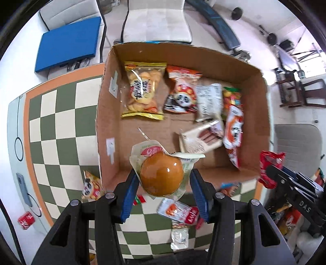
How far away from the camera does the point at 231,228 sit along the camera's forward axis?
43 mm

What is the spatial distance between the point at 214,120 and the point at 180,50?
16.2 cm

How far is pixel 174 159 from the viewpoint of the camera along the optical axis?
103 mm

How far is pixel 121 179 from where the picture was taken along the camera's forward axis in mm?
217

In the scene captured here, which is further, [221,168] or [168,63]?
[221,168]

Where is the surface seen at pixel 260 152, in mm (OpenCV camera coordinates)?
(227, 32, 223)

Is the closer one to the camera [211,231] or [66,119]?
[66,119]

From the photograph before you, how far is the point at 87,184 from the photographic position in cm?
22.8

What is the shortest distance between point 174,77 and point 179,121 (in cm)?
9.7

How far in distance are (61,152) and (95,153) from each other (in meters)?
0.115

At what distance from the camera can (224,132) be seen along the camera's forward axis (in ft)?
0.843

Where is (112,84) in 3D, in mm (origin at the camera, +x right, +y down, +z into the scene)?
(-93, -97, 195)

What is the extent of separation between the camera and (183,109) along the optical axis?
266 mm

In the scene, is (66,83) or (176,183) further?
(66,83)

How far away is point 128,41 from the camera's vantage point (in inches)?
20.81

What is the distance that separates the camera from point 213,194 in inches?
2.93

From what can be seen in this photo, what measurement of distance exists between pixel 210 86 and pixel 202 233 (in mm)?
448
